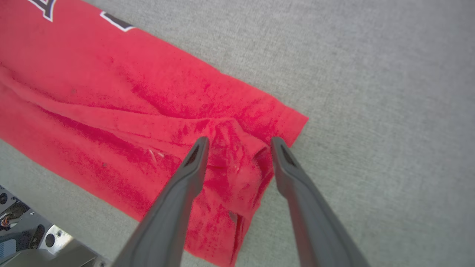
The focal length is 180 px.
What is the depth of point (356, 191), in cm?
12.6
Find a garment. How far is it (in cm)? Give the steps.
Pixel: (92, 92)
Opposite edges: (87, 191), (164, 41)
Span in the image = √((164 − 87)² + (191 − 41)²) = 169 px
Actual span ≈ 13.4 cm
Depth = focal length × actual span ÷ span in the image = 180 × 13.4 ÷ 169 = 14.3 cm
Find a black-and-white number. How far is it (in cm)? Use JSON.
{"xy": [114, 20], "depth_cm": 14.8}
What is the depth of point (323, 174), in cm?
12.9
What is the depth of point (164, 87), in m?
0.14
